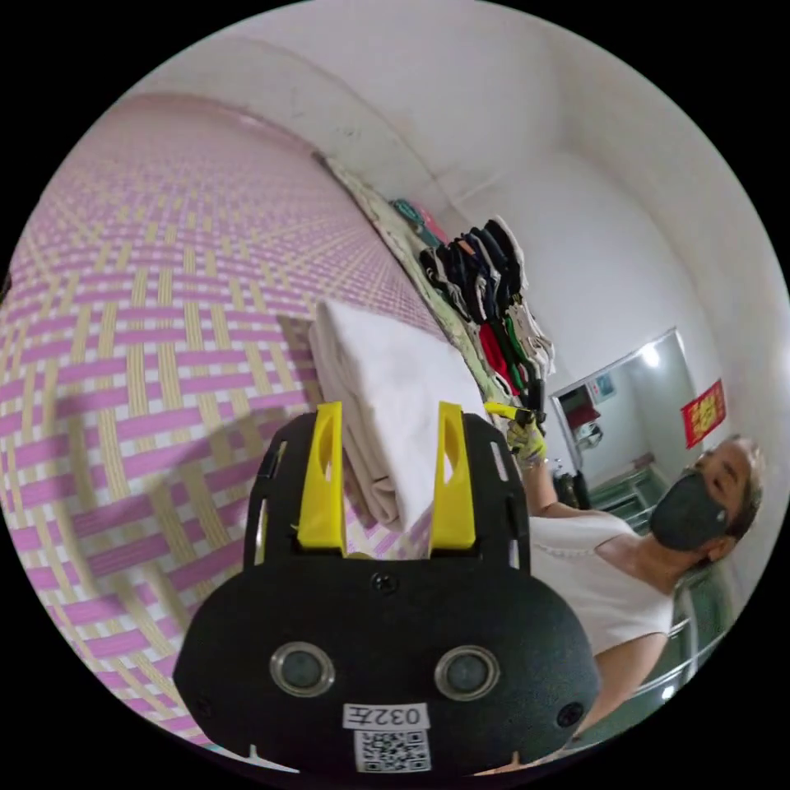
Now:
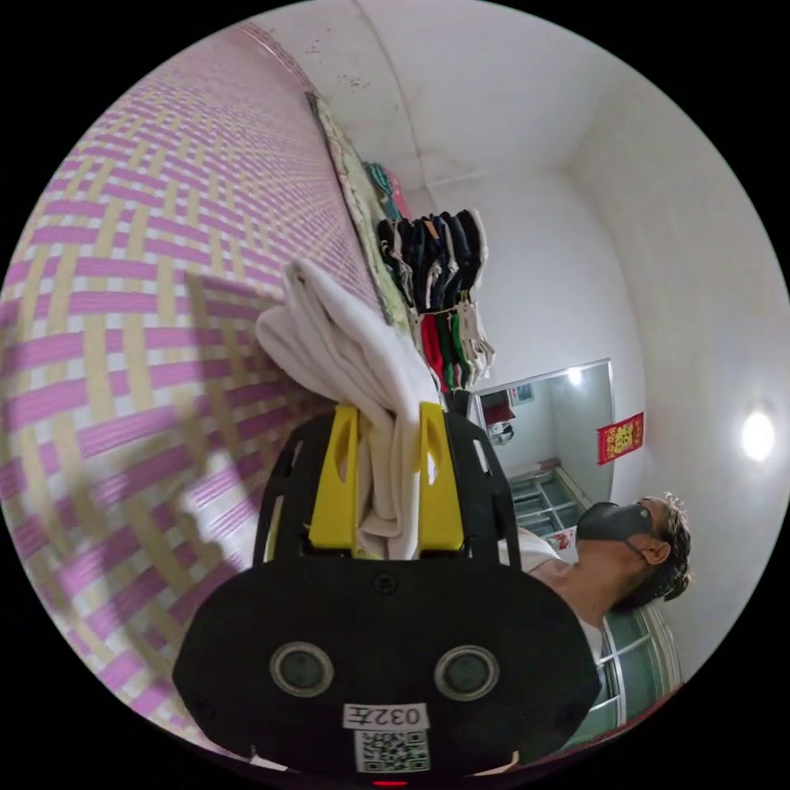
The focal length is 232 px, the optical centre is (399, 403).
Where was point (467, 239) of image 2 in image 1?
[500, 246]
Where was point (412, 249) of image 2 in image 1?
[455, 269]
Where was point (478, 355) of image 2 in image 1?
[537, 350]
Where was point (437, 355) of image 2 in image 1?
[500, 359]
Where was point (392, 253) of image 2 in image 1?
[438, 278]
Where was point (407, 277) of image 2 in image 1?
[457, 295]
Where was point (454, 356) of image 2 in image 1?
[515, 357]
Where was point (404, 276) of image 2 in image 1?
[454, 295]
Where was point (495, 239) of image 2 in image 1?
[533, 237]
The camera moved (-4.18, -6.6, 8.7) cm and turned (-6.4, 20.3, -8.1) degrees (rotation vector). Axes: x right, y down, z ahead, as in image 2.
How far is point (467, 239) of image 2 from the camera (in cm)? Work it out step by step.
Same point in image 1: (500, 246)
Lens distortion: too large to triangulate
Depth ~ 87.7 cm
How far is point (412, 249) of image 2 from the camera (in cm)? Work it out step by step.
Same point in image 1: (455, 269)
Lens distortion: too large to triangulate
Depth ~ 86.0 cm
